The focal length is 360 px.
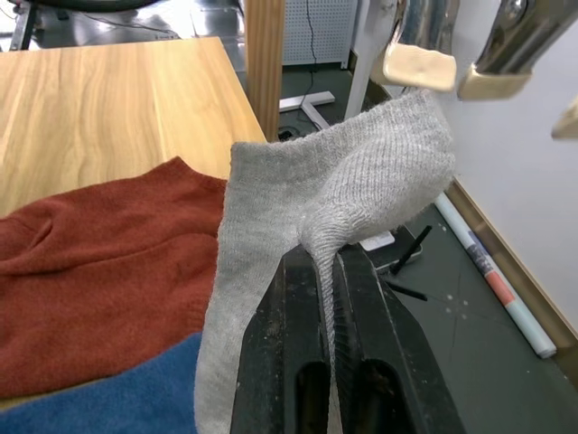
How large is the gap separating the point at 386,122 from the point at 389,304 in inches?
2.35

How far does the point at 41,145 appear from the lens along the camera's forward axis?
33.7 centimetres

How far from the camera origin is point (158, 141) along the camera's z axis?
353 millimetres

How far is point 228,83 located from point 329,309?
16.16 inches

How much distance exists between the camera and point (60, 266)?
23.8 centimetres

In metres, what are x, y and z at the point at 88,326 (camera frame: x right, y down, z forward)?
(-0.126, 0.070, 0.218)

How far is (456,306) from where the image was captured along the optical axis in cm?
99.5

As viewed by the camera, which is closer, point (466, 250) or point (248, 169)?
point (248, 169)

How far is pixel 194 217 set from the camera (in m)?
0.28

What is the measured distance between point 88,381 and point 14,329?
0.188ft

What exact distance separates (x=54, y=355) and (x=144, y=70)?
0.36 m

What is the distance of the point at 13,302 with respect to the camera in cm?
22.1

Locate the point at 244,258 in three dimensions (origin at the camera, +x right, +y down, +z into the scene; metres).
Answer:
(-0.016, 0.015, 0.121)

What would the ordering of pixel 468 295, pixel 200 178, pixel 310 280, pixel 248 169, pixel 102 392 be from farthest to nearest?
pixel 468 295, pixel 200 178, pixel 102 392, pixel 248 169, pixel 310 280

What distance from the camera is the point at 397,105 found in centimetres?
10.7

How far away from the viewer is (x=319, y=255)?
8.2 cm

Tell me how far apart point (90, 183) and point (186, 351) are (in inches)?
7.33

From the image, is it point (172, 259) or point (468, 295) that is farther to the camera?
point (468, 295)

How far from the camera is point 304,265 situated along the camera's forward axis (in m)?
0.08

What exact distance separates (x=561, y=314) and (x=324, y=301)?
1076mm

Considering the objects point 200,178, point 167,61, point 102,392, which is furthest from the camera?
point 167,61

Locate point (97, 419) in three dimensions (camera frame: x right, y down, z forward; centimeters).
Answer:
(-10.4, 11.0, 18.7)

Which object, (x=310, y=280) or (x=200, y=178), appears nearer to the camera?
(x=310, y=280)
